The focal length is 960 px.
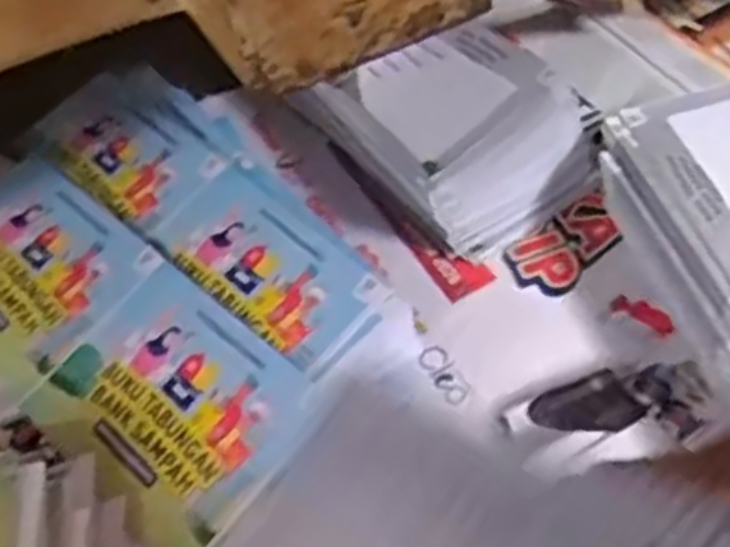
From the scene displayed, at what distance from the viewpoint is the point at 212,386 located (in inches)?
21.01

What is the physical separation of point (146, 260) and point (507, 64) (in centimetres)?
24.4

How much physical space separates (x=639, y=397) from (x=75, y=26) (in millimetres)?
335

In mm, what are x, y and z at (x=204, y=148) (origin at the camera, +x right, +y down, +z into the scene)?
(-96, -81, 640)

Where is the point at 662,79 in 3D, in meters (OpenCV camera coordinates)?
(0.222, -0.144, 0.681)

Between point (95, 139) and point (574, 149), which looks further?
point (95, 139)

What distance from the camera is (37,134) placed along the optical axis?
69.7 cm

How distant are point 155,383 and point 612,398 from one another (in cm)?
24.3

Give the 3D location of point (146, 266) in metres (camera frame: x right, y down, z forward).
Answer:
(-0.120, -0.006, 0.595)

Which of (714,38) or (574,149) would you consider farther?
(714,38)

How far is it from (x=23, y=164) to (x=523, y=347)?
35.9 cm

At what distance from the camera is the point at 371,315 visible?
0.52 meters

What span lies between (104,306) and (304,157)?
0.17 meters

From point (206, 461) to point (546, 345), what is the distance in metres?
0.19

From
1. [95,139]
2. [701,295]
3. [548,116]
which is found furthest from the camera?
[95,139]

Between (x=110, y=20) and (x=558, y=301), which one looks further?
(x=558, y=301)

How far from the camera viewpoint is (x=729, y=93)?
57.2 cm

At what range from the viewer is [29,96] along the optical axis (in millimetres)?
696

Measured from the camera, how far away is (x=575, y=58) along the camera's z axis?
70.1cm

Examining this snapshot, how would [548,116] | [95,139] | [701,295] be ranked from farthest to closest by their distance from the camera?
[95,139], [548,116], [701,295]

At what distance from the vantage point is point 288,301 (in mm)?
542

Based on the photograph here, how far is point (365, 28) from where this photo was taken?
1.401ft

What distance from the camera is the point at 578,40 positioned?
709mm
